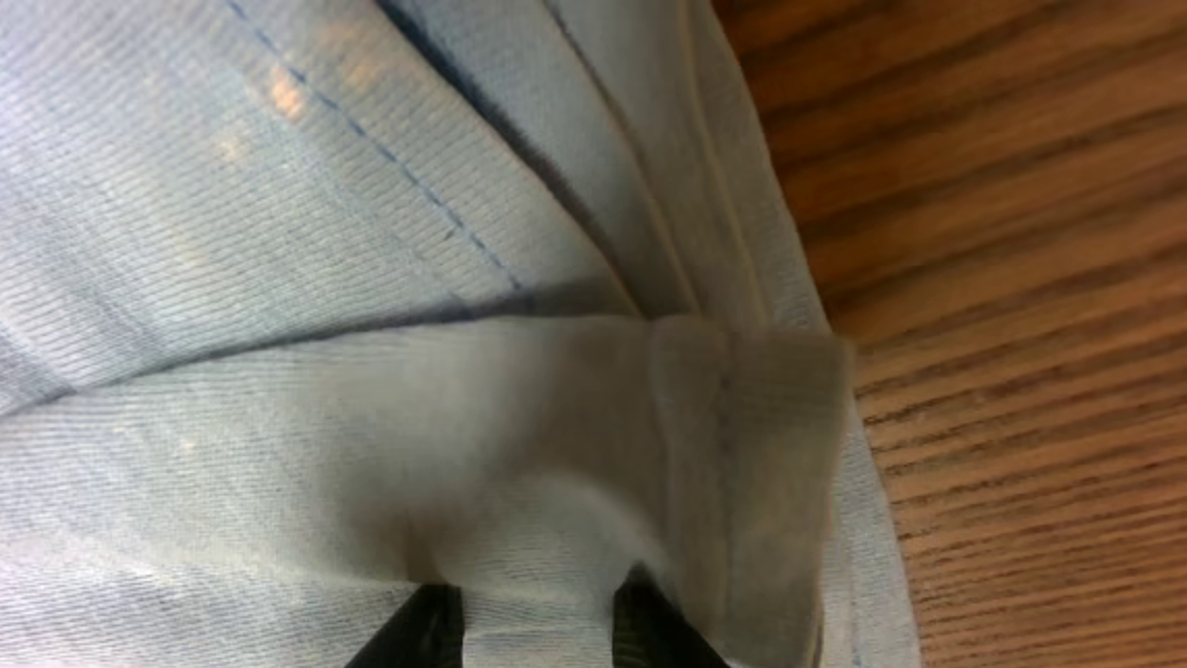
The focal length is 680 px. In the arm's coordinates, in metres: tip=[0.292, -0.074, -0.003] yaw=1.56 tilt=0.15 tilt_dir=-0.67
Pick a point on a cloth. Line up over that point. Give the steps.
Cloth: pixel (206, 183)
Spot straight below the gripper: (534, 617)
Gap right in the picture ~ -0.034 m
Gap up in the picture ~ 0.060 m
Picture right, in the arm's axes = (cos(yaw), sin(yaw)) = (cos(1.56), sin(1.56)) = (0.011, 1.000)
Picture up, in the arm's axes = (-sin(yaw), cos(yaw)) = (-1.000, 0.011)
Move = gap right * picture right + gap up * picture up = -0.034 * (0.011, 1.000) + 0.060 * (-1.000, 0.011) = (-0.060, -0.033) m
Target = tip + move = (0.292, -0.074) + (-0.060, -0.033) = (0.232, -0.107) m
Distance to move = sqrt((-0.060)**2 + (-0.033)**2) = 0.068 m
Lined up before the move (within 0.02 m)? 0.068 >= 0.02, so no
